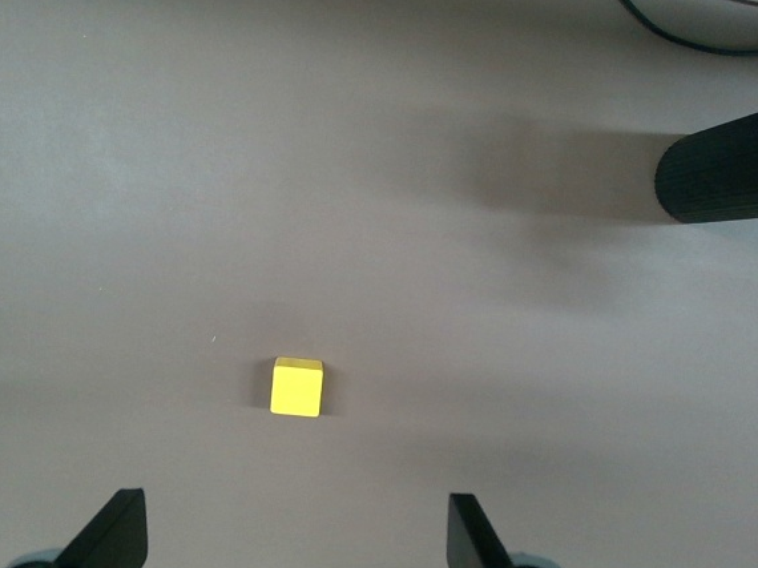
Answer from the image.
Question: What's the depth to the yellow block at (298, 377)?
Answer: 51.8 centimetres.

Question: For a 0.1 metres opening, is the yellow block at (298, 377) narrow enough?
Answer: Yes.

